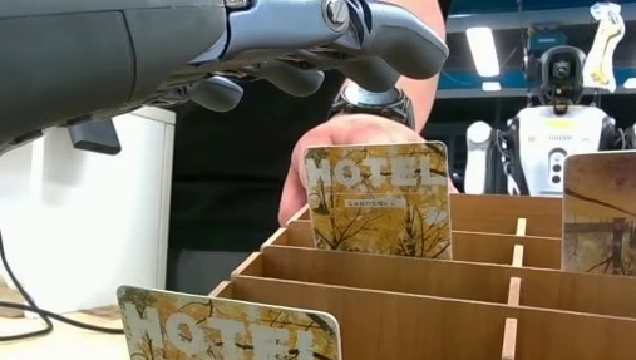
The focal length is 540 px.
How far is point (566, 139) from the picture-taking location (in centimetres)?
137.9

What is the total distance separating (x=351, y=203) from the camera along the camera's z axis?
19.0 centimetres

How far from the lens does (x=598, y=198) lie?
0.520 feet

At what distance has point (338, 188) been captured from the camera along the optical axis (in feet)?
0.625
